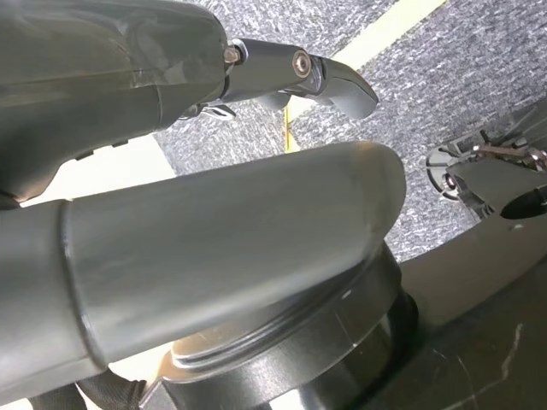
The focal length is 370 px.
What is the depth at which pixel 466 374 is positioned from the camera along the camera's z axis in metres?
0.135

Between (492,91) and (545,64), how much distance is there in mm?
67

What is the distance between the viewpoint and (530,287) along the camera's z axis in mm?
149

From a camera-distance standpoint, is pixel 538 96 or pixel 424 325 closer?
pixel 424 325

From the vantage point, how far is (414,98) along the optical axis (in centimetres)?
59.2

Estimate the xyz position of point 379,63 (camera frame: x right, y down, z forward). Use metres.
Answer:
(0.176, -0.234, 0.608)

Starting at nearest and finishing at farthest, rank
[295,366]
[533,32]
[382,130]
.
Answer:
[295,366]
[533,32]
[382,130]

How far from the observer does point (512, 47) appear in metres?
0.486

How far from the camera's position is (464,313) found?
14.4 cm

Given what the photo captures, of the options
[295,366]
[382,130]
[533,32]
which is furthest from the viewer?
[382,130]

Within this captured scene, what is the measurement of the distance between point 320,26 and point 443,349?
63.4 cm

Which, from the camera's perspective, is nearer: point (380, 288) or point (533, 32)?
point (380, 288)

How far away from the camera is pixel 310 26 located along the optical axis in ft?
2.174

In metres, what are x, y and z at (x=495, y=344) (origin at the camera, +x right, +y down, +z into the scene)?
(0.086, 0.054, 0.140)

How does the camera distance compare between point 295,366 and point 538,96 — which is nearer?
point 295,366

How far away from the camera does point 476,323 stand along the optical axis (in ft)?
0.463

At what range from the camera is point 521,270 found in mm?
155

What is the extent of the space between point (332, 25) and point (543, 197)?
1.669 ft

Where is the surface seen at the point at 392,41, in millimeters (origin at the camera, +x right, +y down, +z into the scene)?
(189, -259, 581)

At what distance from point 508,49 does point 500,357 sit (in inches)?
19.60

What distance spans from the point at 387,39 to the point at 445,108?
14.3 centimetres

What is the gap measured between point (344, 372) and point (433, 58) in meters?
0.552

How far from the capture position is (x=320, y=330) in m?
0.125
